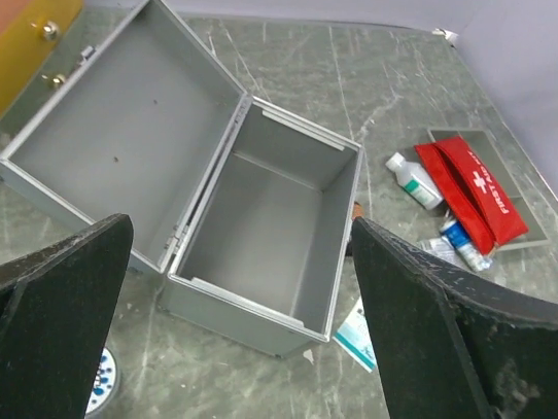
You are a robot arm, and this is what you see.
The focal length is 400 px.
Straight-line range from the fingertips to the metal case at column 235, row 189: 41.4 cm.
